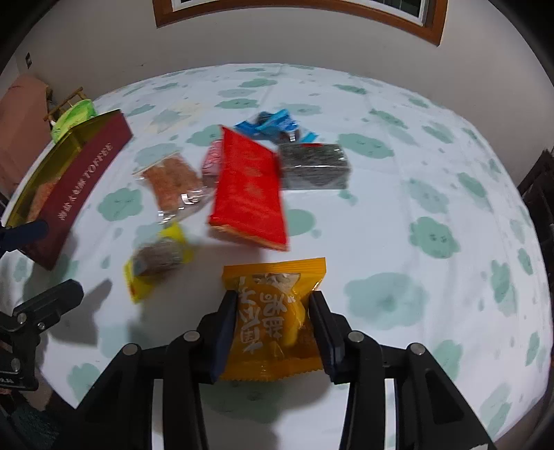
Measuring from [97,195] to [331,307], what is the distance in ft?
0.893

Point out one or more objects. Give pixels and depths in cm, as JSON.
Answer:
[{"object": "orange snack bag", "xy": [277, 311], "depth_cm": 9.9}, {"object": "tablecloth", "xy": [398, 215], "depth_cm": 16.7}]

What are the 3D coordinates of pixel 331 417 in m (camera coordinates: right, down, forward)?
(0.036, 0.110, 0.093)

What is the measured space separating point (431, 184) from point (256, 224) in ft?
0.685

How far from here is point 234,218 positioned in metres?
0.125

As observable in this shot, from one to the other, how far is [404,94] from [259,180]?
1.580 feet

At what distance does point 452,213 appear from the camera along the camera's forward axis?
0.170m

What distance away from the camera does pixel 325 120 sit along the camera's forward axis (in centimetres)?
24.1

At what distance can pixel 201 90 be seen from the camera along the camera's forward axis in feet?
1.013

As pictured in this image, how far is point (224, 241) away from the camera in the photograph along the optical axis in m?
0.155

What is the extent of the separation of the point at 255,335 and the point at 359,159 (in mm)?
198

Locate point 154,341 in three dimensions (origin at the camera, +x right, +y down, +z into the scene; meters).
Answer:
(-0.080, 0.069, 0.117)

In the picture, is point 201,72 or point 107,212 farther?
point 201,72

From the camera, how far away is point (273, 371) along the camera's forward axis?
87 millimetres

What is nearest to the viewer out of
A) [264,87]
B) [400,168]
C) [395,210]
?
[395,210]

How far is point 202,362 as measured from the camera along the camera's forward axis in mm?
65

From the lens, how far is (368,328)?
0.401 feet

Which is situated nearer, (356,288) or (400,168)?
(356,288)
